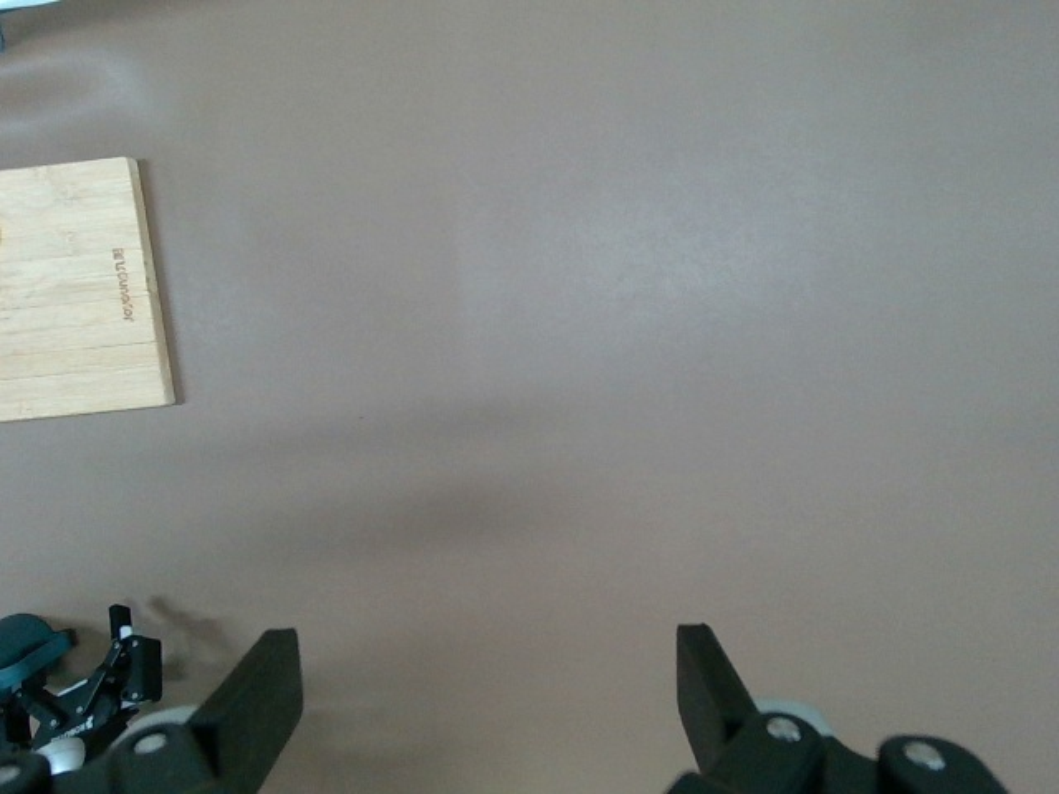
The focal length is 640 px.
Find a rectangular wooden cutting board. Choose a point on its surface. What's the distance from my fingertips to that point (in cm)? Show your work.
Where the fingertips would meet: pixel (491, 632), depth: about 16.4 cm
Rectangular wooden cutting board: pixel (83, 331), depth: about 61.5 cm
Forward = object depth - fingertip depth = 61.5 - 16.4 = 45.1 cm
Right of the fingertips: about -42.5 cm
Down from the fingertips: about -12.6 cm
Straight-line distance = sqrt(forward^2 + right^2 + down^2) = sqrt(45.1^2 + (-42.5)^2 + (-12.6)^2) = 63.2 cm
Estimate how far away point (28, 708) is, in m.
0.587
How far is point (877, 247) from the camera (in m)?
0.587
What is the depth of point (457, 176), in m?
0.598
